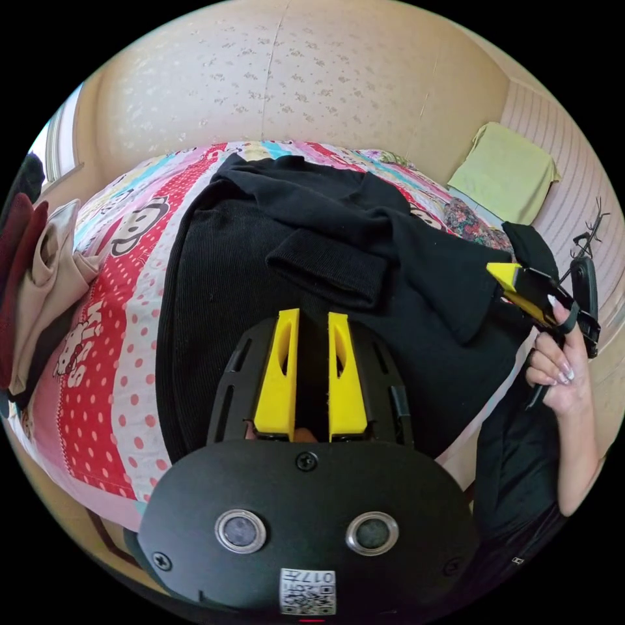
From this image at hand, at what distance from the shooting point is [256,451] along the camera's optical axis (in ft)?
0.16

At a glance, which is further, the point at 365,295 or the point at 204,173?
the point at 204,173

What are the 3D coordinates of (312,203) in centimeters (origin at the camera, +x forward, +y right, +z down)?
(22.0, -0.2, -15.5)

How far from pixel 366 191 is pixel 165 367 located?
21.71 inches

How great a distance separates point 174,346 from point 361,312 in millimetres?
166

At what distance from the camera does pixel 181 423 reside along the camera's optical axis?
0.289 feet

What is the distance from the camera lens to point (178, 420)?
8.8cm

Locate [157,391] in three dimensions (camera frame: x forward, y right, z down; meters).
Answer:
(0.091, -0.105, 0.049)

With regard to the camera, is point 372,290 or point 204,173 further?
point 204,173

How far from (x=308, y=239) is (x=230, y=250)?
0.302 feet

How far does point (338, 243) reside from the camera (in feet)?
0.71

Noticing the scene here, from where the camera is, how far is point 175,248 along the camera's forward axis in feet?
0.57

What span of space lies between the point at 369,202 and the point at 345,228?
257 millimetres

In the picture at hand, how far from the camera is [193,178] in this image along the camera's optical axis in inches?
14.40

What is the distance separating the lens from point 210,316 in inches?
5.46

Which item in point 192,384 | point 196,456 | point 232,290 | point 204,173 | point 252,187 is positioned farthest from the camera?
point 204,173

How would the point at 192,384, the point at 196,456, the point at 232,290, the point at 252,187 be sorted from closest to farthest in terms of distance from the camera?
the point at 196,456 → the point at 192,384 → the point at 232,290 → the point at 252,187

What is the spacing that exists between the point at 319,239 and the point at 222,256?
0.377 feet

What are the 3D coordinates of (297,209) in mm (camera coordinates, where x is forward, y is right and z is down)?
(225, -23, -149)

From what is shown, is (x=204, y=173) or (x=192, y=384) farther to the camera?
(x=204, y=173)

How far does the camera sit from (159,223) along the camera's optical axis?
233 mm

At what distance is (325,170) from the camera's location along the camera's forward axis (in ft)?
1.57

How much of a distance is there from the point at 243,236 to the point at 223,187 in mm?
166
